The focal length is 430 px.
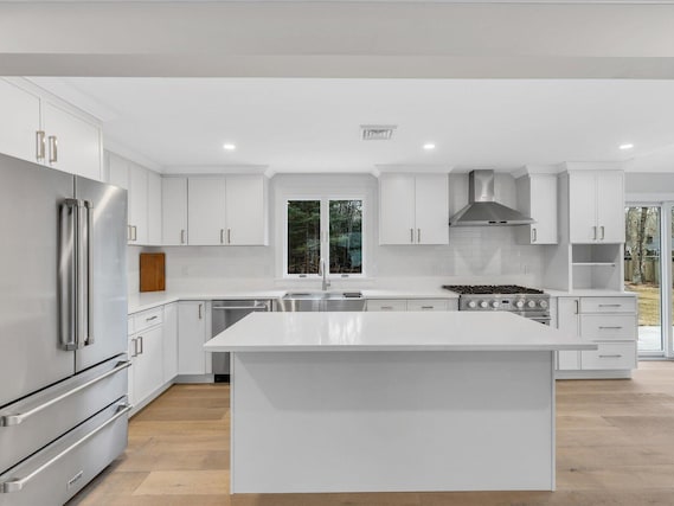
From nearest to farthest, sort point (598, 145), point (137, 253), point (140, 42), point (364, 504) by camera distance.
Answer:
point (140, 42)
point (364, 504)
point (598, 145)
point (137, 253)

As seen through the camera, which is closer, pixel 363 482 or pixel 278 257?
pixel 363 482

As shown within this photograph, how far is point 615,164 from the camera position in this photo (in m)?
4.53

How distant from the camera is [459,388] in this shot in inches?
91.1

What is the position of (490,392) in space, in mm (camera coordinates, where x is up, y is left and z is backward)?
(-759, -838, -2306)

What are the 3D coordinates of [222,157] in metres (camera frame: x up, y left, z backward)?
(0.96, 1.14, -4.25)

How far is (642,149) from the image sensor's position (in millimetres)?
3998

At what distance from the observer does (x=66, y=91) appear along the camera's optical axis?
2.50 meters

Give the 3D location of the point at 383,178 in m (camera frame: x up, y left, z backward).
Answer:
(0.84, -0.52, -4.77)

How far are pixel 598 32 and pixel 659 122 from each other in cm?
207

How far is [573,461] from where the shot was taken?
2.70 m

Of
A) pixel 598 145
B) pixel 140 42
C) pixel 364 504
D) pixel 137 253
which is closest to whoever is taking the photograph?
pixel 140 42

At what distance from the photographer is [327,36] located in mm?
1665

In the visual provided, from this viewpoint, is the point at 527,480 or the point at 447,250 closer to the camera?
the point at 527,480

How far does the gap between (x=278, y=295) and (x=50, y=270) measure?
2537mm

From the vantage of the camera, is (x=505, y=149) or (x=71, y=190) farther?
(x=505, y=149)

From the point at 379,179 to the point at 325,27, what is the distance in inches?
125

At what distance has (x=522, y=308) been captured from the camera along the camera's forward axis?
14.1 feet

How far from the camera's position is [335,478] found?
2.30m

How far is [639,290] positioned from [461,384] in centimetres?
434

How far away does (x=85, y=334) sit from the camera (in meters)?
2.30

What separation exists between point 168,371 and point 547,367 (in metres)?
3.34

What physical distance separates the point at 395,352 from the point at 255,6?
176 cm
